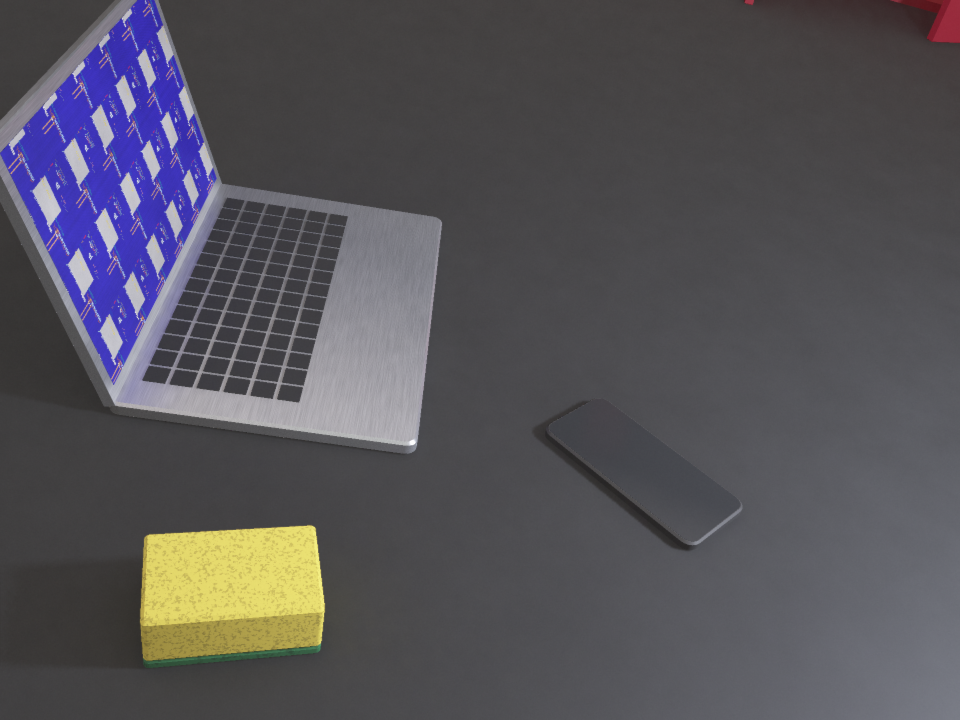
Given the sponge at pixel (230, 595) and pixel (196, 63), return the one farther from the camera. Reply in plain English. Pixel (196, 63) lies farther out.
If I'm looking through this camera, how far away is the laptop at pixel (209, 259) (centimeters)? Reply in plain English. 82.6 centimeters from the camera.
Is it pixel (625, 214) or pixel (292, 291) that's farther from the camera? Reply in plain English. Pixel (625, 214), I'd say.
